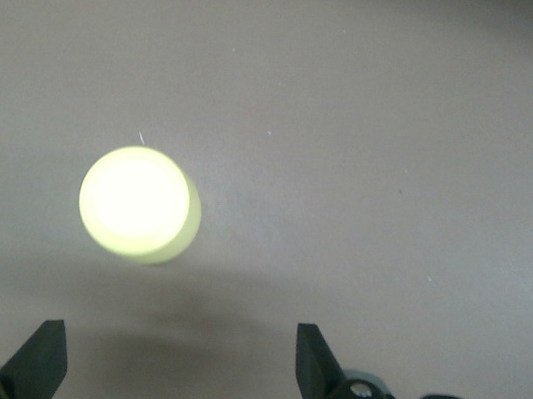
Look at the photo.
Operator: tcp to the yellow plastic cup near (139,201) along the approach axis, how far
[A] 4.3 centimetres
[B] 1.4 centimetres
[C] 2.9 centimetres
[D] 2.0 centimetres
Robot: A
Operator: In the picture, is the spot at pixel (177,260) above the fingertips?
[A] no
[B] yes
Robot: B
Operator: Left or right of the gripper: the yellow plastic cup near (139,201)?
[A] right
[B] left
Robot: B
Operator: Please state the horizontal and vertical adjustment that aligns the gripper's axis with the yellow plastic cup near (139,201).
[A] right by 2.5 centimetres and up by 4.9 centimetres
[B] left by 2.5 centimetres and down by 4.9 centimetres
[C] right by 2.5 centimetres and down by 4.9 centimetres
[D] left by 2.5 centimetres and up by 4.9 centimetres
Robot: D
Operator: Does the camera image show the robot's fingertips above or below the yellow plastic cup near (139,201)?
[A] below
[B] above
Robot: A
